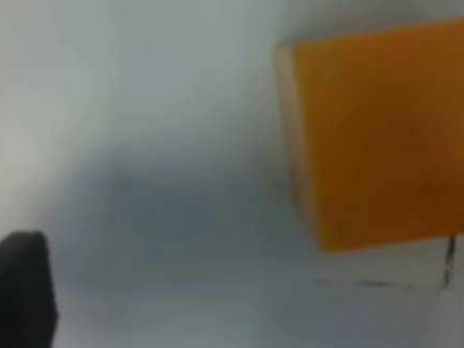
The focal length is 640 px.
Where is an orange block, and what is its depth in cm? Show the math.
Position in the image: (405, 123)
Edge pixels: (391, 31), (422, 237)
Apparent size = sqrt((422 - 391)^2 + (237 - 31)^2) = 208 px
True size ≈ 3.8 cm
Distance = focal length * true size / apparent size = 640 * 3.8 / 208 = 11.7 cm
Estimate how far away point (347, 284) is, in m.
0.159
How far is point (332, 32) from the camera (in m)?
0.156
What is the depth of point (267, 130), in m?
0.156
